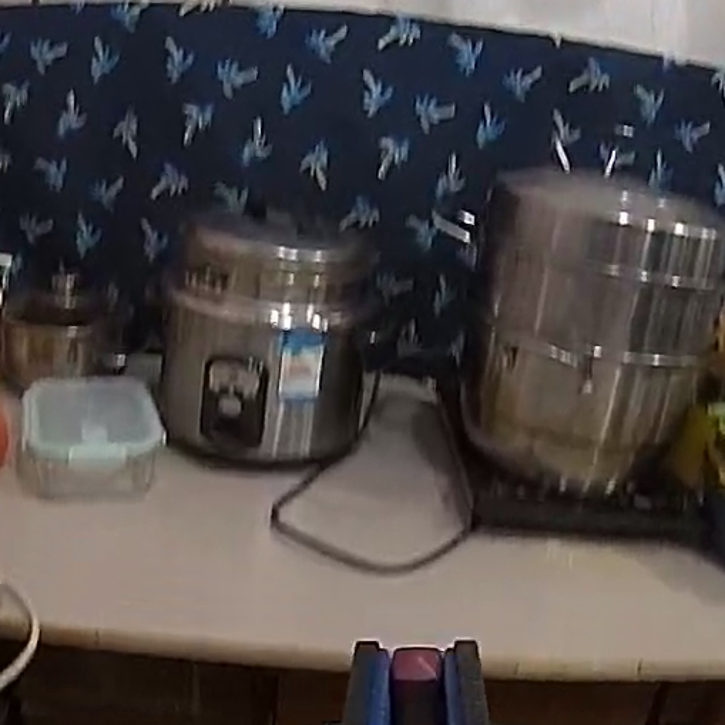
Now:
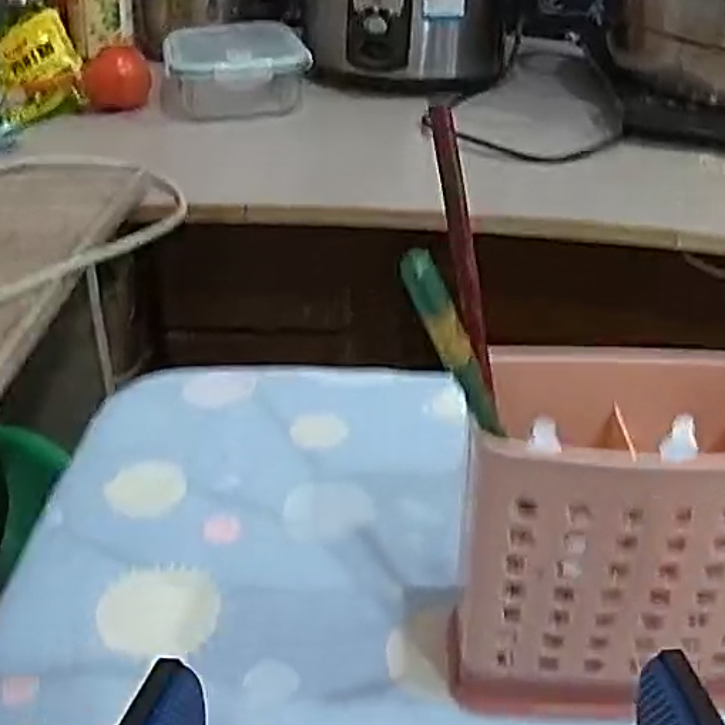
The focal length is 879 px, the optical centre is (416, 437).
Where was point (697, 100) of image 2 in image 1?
[547, 487]
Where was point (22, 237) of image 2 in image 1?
out of view
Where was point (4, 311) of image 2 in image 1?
out of view
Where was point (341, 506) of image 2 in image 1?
out of view
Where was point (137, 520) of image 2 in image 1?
out of view
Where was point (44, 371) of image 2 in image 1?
out of view
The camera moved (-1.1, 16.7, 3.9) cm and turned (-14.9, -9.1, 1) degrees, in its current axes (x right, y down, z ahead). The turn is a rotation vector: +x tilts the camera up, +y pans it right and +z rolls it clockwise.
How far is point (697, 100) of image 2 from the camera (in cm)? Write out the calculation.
In image 1: (547, 487)
Lens distortion: too large to triangulate
Depth by eye ≈ 85.3 cm
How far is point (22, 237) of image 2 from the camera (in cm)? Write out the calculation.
In image 1: out of view, so can't triangulate
Depth by eye ≈ 57.1 cm
